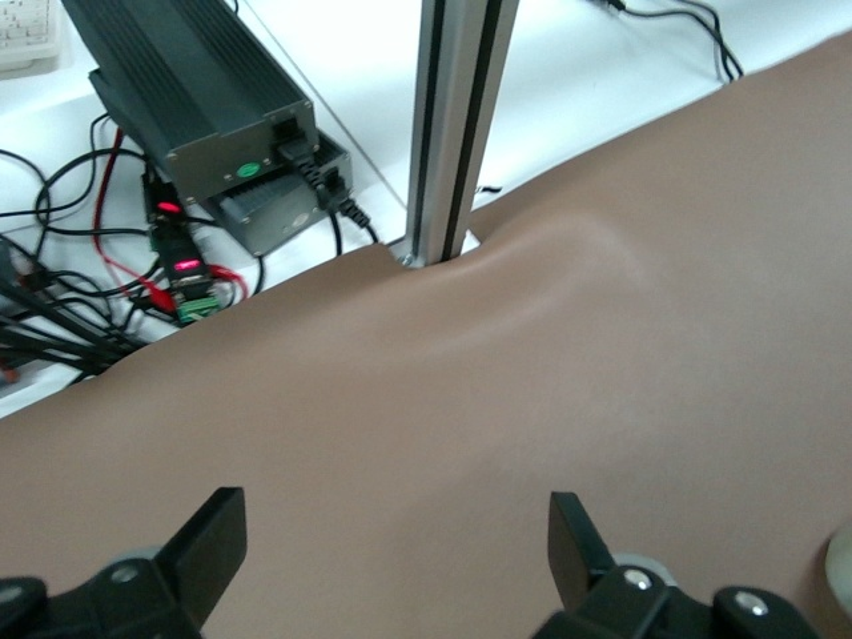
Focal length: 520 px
Prompt: Robot self-check: advance 80 mm in gripper direction; still short of the metal post at (450, 132)? Yes or no?
Response: Yes

Prompt: Robot self-check: advance 200 mm in gripper direction; still short of the dark box at (200, 93)? Yes or no?
Response: Yes

Prompt: Vertically, in the tool's frame, how far is it from the tool tip's line to the metal post at (450, 132)?
Response: Up 169 mm

